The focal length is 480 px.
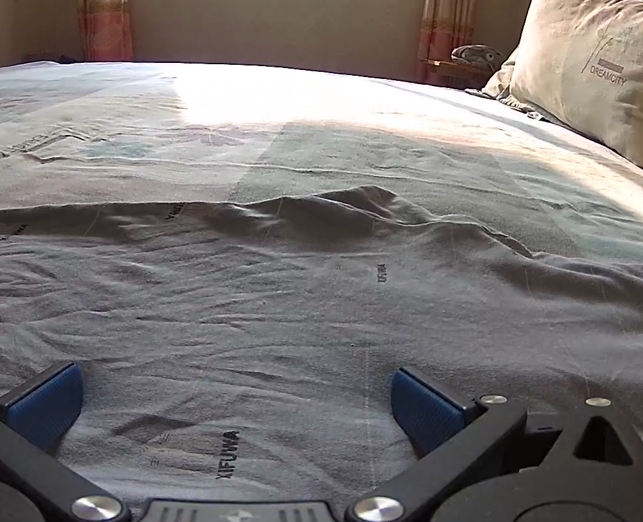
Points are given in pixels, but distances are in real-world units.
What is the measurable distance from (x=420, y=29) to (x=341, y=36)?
437 millimetres

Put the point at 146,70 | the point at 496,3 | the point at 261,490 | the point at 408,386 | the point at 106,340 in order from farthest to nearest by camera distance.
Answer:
1. the point at 496,3
2. the point at 146,70
3. the point at 106,340
4. the point at 408,386
5. the point at 261,490

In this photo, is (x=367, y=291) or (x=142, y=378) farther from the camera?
(x=367, y=291)

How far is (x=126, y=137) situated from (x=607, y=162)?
65.7cm

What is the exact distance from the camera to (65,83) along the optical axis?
2.656ft

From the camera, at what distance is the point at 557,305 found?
0.706ft

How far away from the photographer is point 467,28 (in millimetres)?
2213

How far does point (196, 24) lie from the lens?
2387mm

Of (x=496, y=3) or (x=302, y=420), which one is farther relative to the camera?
(x=496, y=3)

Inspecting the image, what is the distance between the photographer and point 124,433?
0.122 meters

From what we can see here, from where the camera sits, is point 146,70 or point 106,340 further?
point 146,70

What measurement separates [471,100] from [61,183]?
113.0 cm

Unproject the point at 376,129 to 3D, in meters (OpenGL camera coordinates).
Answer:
(0.069, 0.155, -0.554)

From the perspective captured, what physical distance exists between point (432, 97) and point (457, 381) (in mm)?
1033

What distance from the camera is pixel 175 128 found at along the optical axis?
0.492m

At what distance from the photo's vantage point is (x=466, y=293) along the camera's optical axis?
0.702 feet

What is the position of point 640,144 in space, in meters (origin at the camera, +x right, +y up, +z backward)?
(0.552, 0.191, -0.663)

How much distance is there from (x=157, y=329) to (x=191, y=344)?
1.5cm

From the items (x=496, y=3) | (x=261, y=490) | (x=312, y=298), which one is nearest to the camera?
(x=261, y=490)

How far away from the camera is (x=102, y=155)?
15.04 inches

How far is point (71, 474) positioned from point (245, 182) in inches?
11.47

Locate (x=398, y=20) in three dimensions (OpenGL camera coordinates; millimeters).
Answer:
(459, 1284, -2342)

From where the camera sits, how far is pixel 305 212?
0.250 m
